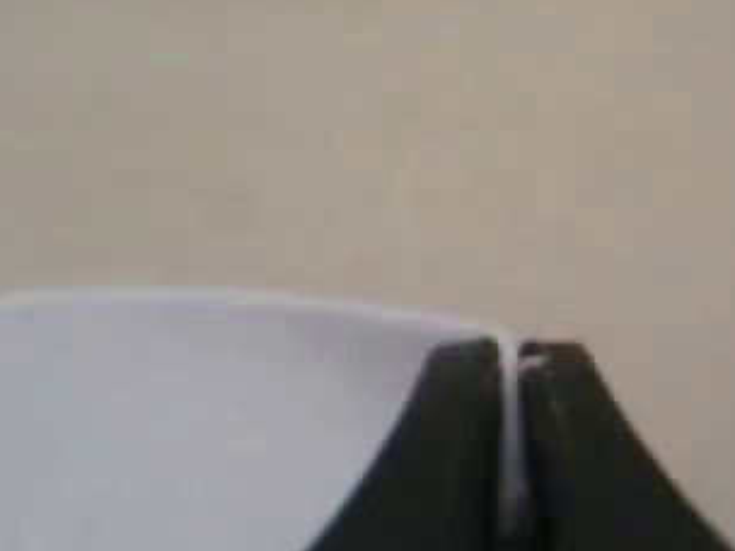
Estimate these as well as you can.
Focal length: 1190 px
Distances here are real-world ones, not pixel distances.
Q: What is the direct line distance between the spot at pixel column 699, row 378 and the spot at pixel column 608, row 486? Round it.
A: 17 cm
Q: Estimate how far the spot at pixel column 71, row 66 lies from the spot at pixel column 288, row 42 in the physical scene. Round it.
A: 5 cm
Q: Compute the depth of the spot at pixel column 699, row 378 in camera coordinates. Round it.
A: 25 cm
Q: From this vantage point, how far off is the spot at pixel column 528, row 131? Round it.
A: 27 cm
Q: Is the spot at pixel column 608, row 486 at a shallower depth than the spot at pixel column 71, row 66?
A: yes
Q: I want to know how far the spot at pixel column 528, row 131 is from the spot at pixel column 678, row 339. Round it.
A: 6 cm
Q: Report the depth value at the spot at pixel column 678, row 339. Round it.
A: 25 cm
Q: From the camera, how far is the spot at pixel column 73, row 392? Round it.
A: 25 cm
